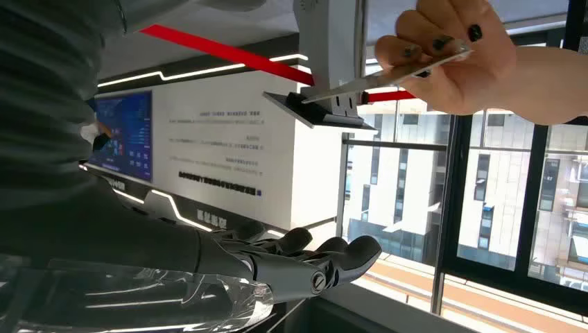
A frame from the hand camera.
Query: Need the camera-distance difference: the surface at [212, 183] minus the surface at [467, 166].
Result: 1.14 metres
Query: Need the camera-distance difference: the surface at [251, 108] minus the surface at [471, 174].
Result: 0.69 metres
Query: In terms of distance from the camera, does the surface at [534, 164] exceed the surface at [184, 163]? Write 1 for yes and 0 for no.
Result: 0
Query: Guess how far the surface at [517, 161] is from the lens.
Result: 2.61 metres
Query: Could you work out the distance between the surface at [471, 174] and the surface at [251, 108]?
Result: 2.42 metres
